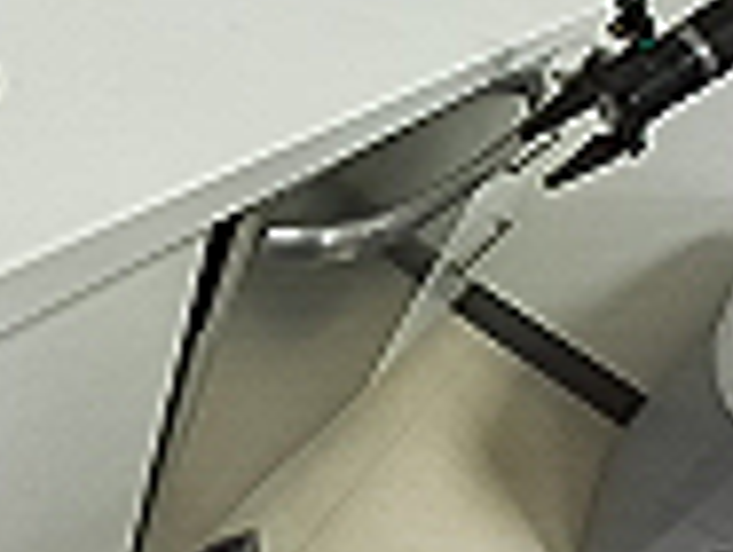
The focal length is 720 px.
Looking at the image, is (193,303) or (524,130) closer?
(193,303)

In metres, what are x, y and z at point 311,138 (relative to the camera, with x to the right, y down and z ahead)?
(-0.036, -0.091, 0.467)

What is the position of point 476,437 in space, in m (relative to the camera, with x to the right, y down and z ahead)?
(0.233, 0.342, 1.522)

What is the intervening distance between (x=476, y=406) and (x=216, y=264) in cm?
116.9

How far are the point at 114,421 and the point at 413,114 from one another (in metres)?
0.340

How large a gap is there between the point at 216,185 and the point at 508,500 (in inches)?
46.89

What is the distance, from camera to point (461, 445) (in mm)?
1494

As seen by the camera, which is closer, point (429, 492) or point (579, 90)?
point (579, 90)

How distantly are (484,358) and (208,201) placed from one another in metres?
1.383

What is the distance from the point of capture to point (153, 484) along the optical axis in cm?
70.8

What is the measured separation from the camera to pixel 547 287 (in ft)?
5.406

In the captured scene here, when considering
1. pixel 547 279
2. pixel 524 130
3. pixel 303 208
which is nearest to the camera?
pixel 303 208

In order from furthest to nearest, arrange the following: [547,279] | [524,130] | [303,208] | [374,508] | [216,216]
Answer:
1. [547,279]
2. [374,508]
3. [524,130]
4. [303,208]
5. [216,216]

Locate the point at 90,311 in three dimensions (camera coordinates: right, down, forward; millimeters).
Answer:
(-166, 21, 430)

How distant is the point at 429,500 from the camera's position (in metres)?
1.369

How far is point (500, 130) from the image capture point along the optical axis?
891mm

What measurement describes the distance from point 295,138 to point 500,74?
1.141 ft

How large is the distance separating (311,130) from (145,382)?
0.237m

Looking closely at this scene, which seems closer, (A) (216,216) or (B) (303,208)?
(A) (216,216)

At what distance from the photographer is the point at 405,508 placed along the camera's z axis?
134.1cm

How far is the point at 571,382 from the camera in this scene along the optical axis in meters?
1.702

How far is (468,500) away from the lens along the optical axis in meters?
1.398

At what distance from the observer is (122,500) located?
66.6cm
